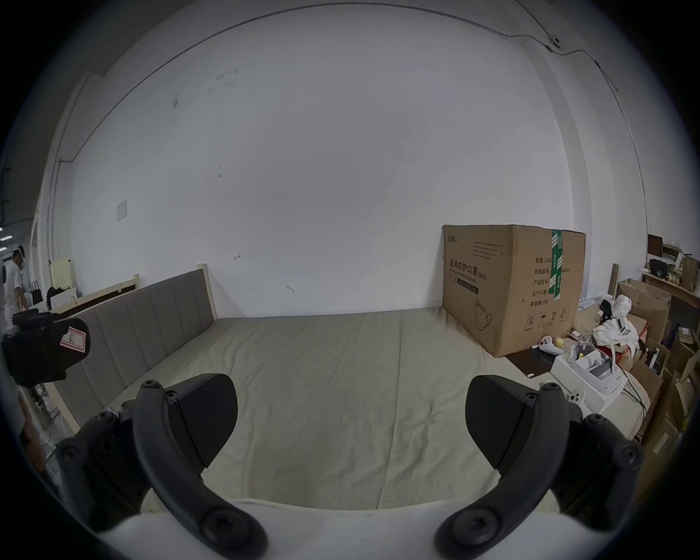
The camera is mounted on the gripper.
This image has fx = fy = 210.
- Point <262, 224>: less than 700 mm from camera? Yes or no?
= No.
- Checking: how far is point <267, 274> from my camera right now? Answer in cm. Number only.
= 117.8
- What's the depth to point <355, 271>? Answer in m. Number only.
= 1.175
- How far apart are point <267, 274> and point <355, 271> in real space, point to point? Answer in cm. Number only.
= 52.2
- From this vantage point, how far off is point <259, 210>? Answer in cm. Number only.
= 109.6
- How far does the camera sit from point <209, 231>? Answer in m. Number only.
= 1.115
